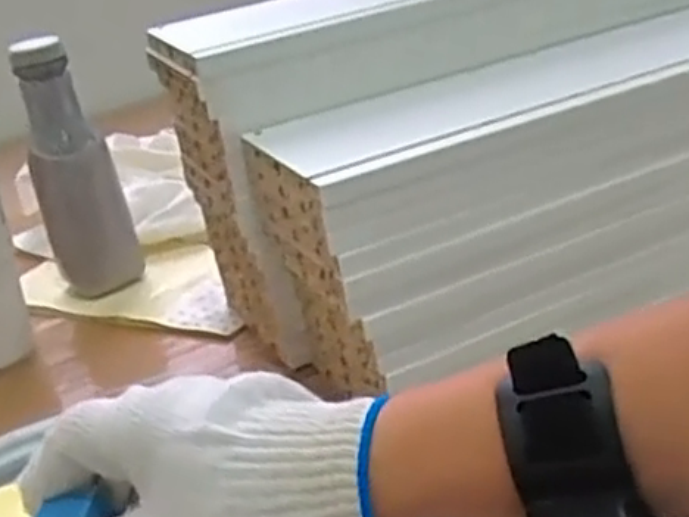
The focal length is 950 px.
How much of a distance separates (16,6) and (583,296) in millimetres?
1151

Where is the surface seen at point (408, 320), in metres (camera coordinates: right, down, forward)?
(0.033, 0.032, 0.493)

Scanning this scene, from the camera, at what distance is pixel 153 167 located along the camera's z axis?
2.931 ft

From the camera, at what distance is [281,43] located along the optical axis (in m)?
0.55

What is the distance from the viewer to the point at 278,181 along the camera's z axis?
20.20 inches

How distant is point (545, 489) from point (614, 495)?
22mm

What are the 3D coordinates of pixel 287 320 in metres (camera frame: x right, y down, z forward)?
(-0.036, 0.039, 0.611)

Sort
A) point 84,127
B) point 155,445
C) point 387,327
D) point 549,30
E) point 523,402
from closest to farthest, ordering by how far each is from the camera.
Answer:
1. point 523,402
2. point 155,445
3. point 387,327
4. point 549,30
5. point 84,127

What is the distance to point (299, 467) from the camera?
313mm

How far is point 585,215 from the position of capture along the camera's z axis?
524 mm

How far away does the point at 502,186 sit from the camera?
1.630ft

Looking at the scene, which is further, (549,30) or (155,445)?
(549,30)

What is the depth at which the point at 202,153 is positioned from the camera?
24.16 inches

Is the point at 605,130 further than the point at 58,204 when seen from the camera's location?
No

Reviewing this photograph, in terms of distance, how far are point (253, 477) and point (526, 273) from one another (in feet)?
0.81

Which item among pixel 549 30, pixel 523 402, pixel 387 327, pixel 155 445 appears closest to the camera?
pixel 523 402

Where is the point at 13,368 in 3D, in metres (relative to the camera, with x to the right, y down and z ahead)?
(-0.237, 0.079, 0.697)

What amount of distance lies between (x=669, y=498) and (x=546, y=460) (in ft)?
0.14

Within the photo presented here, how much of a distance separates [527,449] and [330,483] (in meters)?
0.06

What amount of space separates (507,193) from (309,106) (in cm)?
13.6

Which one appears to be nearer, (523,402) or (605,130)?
(523,402)

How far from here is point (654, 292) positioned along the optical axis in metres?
0.56

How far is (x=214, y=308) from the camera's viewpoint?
2.326 feet
